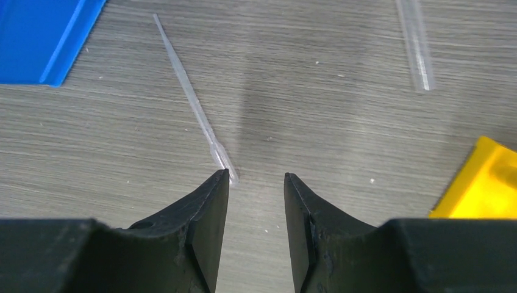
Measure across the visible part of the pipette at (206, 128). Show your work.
Real size ≈ 13.4 cm
Endpoints: (164, 44), (235, 185)
Size in the image = √((235 − 164)² + (185 − 44)²) = 158 px
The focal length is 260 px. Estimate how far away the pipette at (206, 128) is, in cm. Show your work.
Distance from the camera = focal length × real size ÷ size in the image = 260 × 13.4 ÷ 158 = 22.1 cm
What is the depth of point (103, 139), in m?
0.241
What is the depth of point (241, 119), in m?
0.224
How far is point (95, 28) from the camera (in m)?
0.220
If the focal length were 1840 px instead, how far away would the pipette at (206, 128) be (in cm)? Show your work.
Distance from the camera = focal length × real size ÷ size in the image = 1840 × 13.4 ÷ 158 = 156.1 cm
